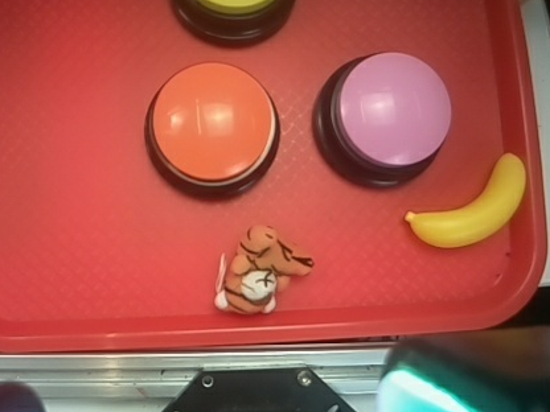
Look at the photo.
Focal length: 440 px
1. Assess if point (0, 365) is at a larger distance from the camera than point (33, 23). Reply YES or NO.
NO
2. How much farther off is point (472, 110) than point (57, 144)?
The gap is 4.9 cm.
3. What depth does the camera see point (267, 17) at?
About 29.8 cm.
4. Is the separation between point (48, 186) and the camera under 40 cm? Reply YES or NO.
YES
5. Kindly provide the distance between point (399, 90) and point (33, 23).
Looks like 24.9 cm.
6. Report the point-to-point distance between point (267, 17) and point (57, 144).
Straight line: 16.3 cm.
